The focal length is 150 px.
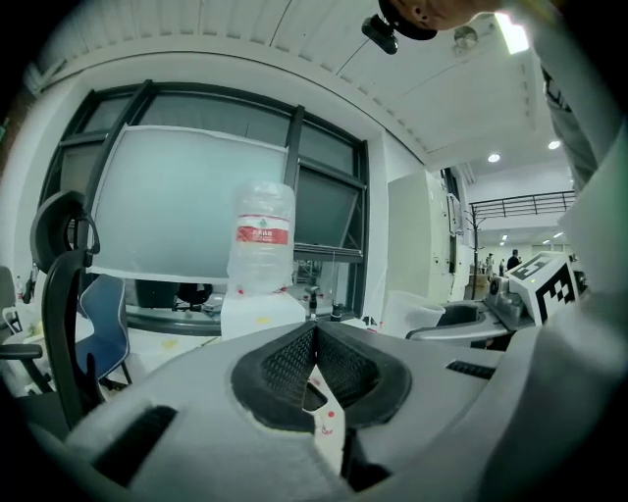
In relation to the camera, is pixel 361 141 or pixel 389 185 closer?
pixel 389 185

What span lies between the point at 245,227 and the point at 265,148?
107.9 centimetres

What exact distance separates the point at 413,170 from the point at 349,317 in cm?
216.3

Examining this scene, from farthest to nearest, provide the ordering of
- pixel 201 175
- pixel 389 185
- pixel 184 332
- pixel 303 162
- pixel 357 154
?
pixel 357 154 → pixel 389 185 → pixel 303 162 → pixel 201 175 → pixel 184 332

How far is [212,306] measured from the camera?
5.584 ft

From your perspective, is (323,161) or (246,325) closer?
(246,325)

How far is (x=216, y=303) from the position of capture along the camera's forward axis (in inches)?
68.42

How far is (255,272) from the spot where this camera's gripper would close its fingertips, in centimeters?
45.7

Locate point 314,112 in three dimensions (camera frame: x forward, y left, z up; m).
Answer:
(1.299, -0.010, 1.517)

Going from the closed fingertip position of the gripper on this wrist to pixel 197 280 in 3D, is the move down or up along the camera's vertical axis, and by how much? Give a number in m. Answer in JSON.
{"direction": "down", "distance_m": 0.189}

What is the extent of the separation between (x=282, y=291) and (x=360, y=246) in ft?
3.836

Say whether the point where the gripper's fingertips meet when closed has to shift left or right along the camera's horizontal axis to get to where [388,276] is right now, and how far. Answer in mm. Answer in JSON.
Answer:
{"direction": "right", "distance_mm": 697}

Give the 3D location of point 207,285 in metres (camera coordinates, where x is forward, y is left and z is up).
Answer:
(1.686, 1.400, -0.493)

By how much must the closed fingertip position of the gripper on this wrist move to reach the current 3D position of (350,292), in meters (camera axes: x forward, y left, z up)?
(1.554, -0.426, -0.463)

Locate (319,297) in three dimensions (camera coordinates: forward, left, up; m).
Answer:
(1.730, -0.069, -0.591)

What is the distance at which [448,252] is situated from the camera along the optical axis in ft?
3.977

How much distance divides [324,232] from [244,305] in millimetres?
1199

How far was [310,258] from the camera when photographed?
1284 mm

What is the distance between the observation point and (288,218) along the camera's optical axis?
0.580 metres

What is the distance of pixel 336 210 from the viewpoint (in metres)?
1.592

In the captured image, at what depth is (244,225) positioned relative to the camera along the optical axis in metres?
0.500

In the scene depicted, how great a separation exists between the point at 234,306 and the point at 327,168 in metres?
1.392

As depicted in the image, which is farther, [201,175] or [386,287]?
[386,287]

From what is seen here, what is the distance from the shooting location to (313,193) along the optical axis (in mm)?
1426

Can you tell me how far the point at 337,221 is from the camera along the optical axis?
161.8cm

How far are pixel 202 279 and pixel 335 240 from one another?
1317mm

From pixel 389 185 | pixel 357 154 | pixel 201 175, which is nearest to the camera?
pixel 201 175
